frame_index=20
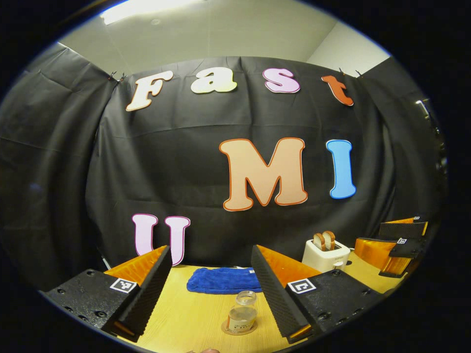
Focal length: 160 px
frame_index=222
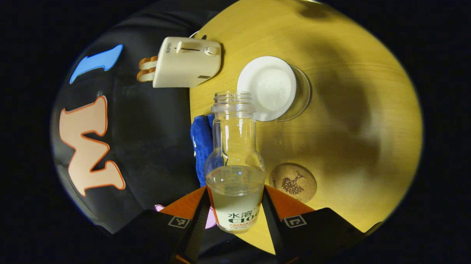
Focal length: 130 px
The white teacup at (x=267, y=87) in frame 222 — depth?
16.6cm.
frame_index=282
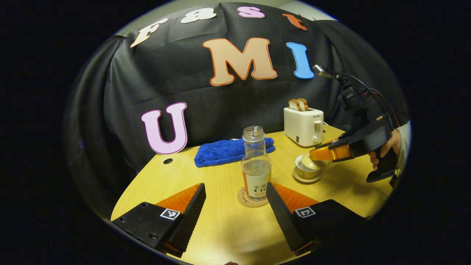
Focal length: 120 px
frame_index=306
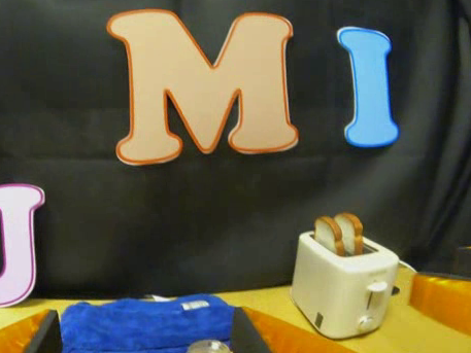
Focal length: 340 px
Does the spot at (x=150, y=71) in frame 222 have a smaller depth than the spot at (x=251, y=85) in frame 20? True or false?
True.
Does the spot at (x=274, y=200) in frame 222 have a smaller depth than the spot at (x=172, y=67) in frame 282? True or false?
True.
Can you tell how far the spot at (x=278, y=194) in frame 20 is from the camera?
58.6cm.
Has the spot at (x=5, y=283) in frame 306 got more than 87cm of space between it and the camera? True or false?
False.
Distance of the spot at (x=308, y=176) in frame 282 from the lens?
24.8cm.
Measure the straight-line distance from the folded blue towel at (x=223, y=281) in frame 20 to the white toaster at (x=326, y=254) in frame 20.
36.9cm.
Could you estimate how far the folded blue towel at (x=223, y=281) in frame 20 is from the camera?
45.3cm.
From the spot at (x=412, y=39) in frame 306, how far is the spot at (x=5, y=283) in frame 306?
109.5cm.
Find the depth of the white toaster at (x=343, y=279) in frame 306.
46.7cm.
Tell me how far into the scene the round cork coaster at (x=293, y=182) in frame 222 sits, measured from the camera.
18.1cm.
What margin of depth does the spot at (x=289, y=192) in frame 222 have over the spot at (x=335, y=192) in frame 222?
6.0cm.
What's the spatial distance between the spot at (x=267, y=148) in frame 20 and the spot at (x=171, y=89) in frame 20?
57.7cm.
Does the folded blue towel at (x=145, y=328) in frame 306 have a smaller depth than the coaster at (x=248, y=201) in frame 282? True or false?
False.
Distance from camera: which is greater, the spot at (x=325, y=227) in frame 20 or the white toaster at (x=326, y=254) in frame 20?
The spot at (x=325, y=227) in frame 20.
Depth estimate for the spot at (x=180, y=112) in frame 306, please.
55.0cm.
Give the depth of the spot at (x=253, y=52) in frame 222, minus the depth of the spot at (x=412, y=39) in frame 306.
-45.2cm.
